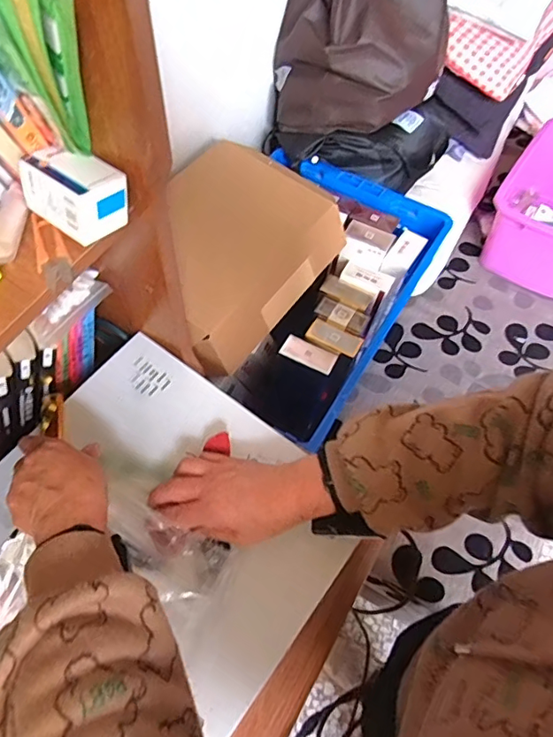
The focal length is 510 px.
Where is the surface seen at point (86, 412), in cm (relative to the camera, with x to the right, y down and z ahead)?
(-22.2, 5.0, 57.4)

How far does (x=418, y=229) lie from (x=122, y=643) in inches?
35.73

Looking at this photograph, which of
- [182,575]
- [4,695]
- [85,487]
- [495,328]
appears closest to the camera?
[4,695]

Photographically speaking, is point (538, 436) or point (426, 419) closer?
point (538, 436)

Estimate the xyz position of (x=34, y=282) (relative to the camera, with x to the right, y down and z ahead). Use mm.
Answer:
(-189, -68, 380)

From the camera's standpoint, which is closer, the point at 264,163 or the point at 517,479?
the point at 517,479

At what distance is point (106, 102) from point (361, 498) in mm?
363

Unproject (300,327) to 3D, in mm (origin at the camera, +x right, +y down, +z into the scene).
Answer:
(43, -82, 1004)

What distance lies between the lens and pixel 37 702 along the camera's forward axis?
284 mm

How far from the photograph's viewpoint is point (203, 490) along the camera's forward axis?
486mm

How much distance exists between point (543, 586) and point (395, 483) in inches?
4.76

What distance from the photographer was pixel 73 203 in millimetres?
367

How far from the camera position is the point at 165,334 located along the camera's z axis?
610mm

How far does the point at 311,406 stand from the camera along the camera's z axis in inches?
37.92

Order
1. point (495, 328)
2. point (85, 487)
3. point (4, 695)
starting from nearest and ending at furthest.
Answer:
1. point (4, 695)
2. point (85, 487)
3. point (495, 328)

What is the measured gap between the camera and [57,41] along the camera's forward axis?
30.1cm

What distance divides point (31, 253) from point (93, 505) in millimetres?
211

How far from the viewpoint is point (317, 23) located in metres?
0.923

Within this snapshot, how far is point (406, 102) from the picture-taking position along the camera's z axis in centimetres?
107.9

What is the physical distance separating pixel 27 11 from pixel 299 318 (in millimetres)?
770

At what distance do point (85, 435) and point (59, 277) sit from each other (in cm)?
23.3

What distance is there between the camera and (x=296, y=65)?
996mm

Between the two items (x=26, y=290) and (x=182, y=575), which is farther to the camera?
(x=182, y=575)
